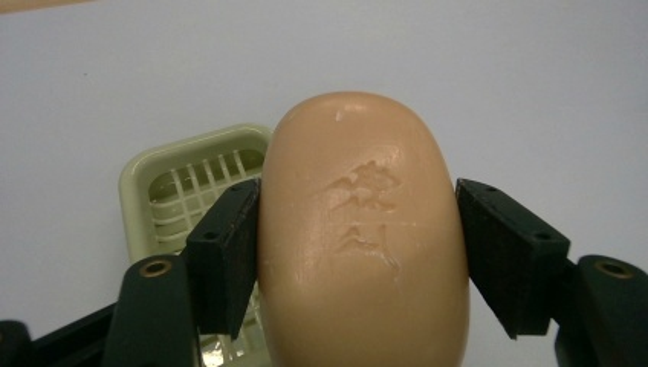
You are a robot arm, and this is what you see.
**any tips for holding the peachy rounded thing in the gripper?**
hold it firmly but don't squeeze too hard, since it could slip out or get dented.

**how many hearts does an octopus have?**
an octopus has three hearts.

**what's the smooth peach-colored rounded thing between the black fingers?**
it looks like a bar of soap with some worn characters stamped on it.

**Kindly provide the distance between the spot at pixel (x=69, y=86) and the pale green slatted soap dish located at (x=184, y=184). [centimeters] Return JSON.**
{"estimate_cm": 13.3}

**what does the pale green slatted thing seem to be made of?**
plastic, by the look of it

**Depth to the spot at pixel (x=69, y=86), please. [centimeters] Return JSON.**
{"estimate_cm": 23.3}

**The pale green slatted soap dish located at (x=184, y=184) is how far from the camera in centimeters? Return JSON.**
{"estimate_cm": 18.4}

